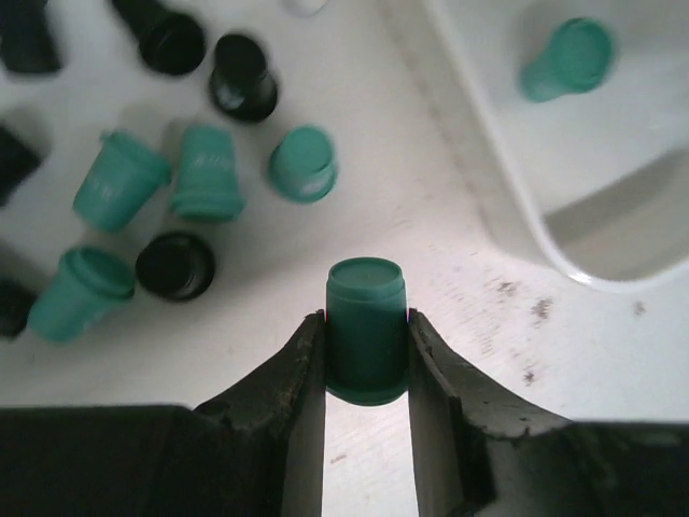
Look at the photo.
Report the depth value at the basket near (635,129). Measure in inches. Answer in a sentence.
Looking through the camera, the basket near (635,129) is about 10.2 inches away.
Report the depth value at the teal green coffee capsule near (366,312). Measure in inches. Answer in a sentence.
Looking through the camera, the teal green coffee capsule near (366,312) is about 5.0 inches away.
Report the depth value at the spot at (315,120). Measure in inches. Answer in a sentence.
Looking through the camera, the spot at (315,120) is about 9.2 inches away.
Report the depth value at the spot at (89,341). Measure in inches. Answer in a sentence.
Looking through the camera, the spot at (89,341) is about 8.6 inches away.
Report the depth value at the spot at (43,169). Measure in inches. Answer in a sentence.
Looking through the camera, the spot at (43,169) is about 8.5 inches away.
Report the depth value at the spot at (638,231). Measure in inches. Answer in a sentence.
Looking through the camera, the spot at (638,231) is about 9.4 inches away.
